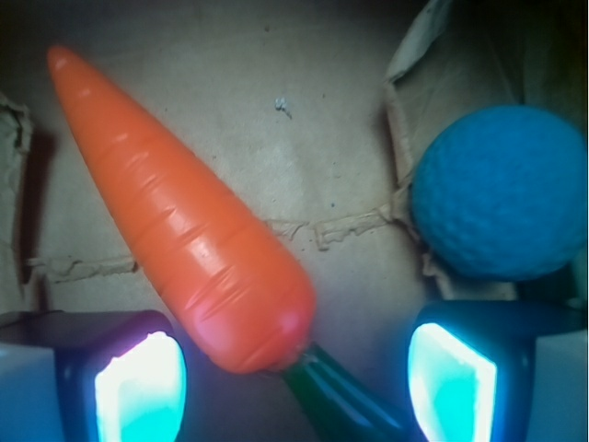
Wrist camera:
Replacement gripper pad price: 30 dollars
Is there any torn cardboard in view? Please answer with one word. Yes
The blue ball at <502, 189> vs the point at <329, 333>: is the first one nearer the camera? Yep.
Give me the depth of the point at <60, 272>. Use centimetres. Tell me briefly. The z-distance from the camera to the point at <60, 272> is 7.3 cm.
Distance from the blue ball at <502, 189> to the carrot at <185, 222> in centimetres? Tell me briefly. The distance separating the carrot at <185, 222> and the blue ball at <502, 189> is roughly 6.1 cm.
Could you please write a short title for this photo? Toy carrot and ball on cardboard
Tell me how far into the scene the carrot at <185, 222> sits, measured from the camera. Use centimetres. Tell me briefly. The carrot at <185, 222> sits 6.4 cm from the camera.
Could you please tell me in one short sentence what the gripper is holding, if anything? The gripper does not appear to be holding anything.
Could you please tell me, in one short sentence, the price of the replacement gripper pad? The replacement gripper pad costs 30 dollars.
